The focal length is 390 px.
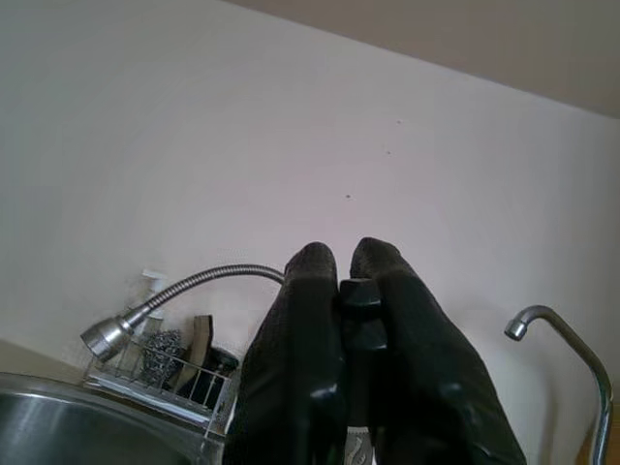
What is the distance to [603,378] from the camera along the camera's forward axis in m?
0.529

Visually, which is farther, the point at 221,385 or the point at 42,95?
the point at 42,95

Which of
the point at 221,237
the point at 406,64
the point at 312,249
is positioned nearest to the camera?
the point at 312,249

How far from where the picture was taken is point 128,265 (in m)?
0.669

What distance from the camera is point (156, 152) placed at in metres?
0.779

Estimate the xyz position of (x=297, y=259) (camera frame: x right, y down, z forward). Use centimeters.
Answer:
(-0.3, 0.7, 9.0)

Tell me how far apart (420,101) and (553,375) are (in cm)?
54.5

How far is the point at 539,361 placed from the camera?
0.634m

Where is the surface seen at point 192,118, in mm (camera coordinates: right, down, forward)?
(-238, -221, 798)

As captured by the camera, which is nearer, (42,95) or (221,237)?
(221,237)

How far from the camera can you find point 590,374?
2.070ft

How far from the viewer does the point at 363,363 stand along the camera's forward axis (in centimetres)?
6.4

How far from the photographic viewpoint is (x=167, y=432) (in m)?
0.520

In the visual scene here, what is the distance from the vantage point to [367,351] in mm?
63

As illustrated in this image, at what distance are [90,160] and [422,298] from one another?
0.866m

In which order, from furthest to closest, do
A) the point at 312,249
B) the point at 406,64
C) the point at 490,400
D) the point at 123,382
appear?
the point at 406,64
the point at 123,382
the point at 312,249
the point at 490,400

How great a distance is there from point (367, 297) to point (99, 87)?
93.9 centimetres

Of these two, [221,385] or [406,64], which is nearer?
[221,385]

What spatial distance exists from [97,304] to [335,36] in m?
0.699

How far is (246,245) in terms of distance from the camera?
2.196 ft

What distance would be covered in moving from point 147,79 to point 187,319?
0.520m

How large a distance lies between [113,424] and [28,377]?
0.132 metres

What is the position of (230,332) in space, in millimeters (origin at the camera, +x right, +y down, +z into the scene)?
(-128, 170, 633)
